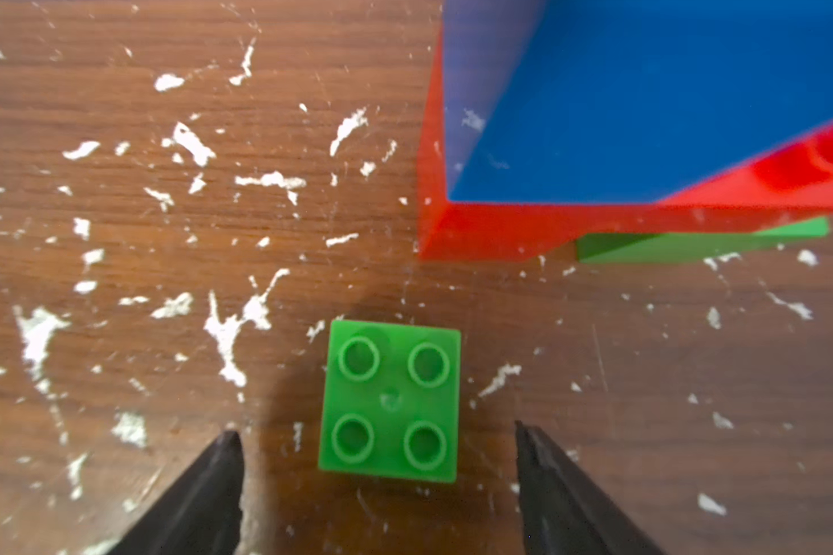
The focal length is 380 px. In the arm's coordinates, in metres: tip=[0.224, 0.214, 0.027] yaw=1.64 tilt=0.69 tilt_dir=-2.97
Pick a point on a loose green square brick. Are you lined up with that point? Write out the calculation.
Loose green square brick: at (388, 402)
Where the gripper would land, going straight down: (371, 454)
Gap right in the image ≈ 0.005 m
Gap up in the image ≈ 0.014 m
Image right, in the arm's axes = (cos(yaw), sin(yaw)) = (cos(1.64), sin(1.64)) = (-0.069, 0.998)
Image up, in the arm's axes = (-sin(yaw), cos(yaw)) = (-0.998, -0.069)
Move = gap right × image right + gap up × image up = 0.005 × (-0.069, 0.998) + 0.014 × (-0.998, -0.069) = (-0.014, 0.004) m
Target = tip + move = (0.224, 0.214) + (-0.014, 0.004) = (0.210, 0.218) m
Length of the move = √((-0.014)² + 0.004²) = 0.015 m
Lined up (within 0.02 m)? 0.015 < 0.02, so yes
